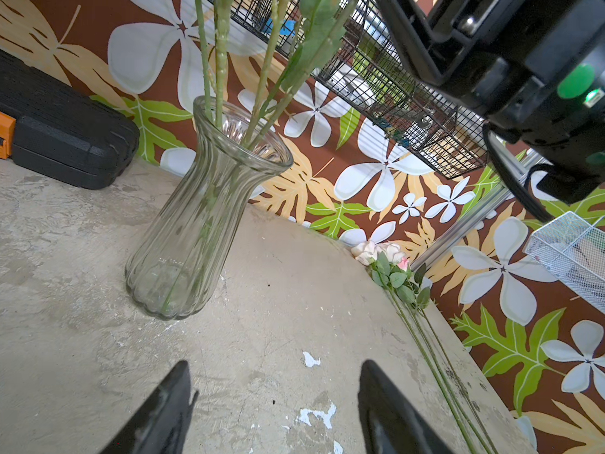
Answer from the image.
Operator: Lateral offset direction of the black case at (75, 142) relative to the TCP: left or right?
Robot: Left
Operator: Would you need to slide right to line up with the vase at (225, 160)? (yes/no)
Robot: No
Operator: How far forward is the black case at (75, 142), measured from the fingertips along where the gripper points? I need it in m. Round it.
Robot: ~0.28 meters
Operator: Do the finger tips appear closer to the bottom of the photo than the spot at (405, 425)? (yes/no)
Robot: No
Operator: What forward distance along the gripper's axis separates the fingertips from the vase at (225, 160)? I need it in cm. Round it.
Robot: ~15 centimeters
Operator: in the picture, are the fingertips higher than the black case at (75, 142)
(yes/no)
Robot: No
